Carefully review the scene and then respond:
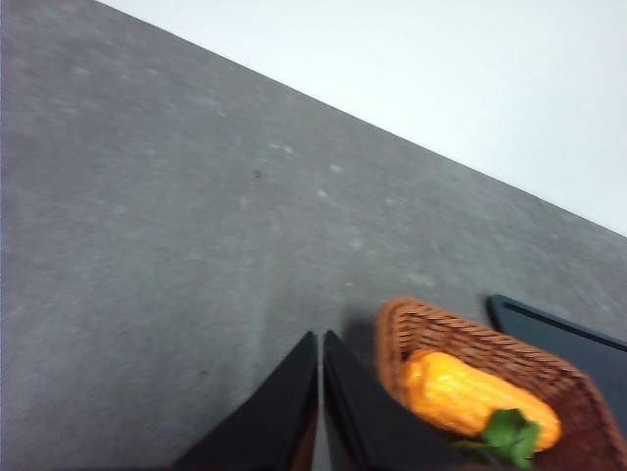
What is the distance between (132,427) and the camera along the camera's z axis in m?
0.250

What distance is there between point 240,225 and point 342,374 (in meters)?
0.330

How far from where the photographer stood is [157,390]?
27.1 cm

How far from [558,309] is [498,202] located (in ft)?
0.779

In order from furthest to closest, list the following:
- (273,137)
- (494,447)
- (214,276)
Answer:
(273,137)
(214,276)
(494,447)

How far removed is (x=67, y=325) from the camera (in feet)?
0.902

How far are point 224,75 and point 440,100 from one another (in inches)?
13.52

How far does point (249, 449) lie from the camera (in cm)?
7.2

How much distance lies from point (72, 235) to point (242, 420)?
29.9 cm

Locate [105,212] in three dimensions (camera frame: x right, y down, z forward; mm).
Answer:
(-175, -18, 355)

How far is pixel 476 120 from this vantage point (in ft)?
2.456

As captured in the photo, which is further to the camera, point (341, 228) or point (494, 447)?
point (341, 228)

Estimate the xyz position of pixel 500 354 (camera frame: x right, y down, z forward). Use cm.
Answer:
(13.7, 9.4, 35.3)

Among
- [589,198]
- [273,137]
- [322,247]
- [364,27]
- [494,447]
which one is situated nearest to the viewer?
[494,447]

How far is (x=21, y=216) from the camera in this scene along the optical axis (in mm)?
317

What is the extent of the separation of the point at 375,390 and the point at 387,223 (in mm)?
451

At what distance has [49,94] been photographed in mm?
435

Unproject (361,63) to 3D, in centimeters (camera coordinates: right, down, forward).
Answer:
(5.4, -26.6, 69.3)

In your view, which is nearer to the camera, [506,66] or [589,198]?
[506,66]

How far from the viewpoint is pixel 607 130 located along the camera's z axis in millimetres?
754

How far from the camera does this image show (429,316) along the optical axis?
1.091 feet

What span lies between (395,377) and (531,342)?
0.274 meters
